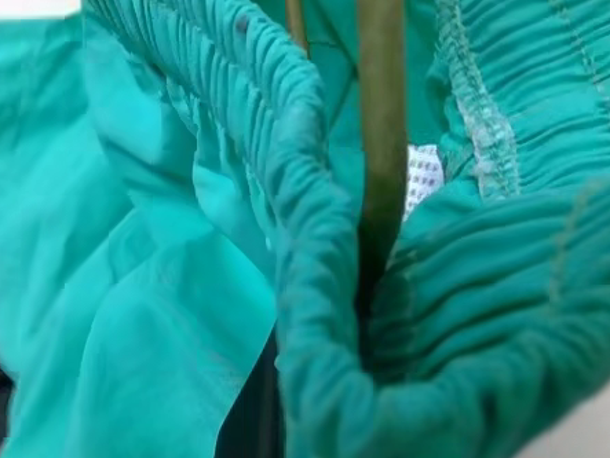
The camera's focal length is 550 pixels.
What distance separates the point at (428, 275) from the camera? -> 0.066 meters.
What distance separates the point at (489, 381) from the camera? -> 0.060 meters.
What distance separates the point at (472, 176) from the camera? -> 0.089 meters.
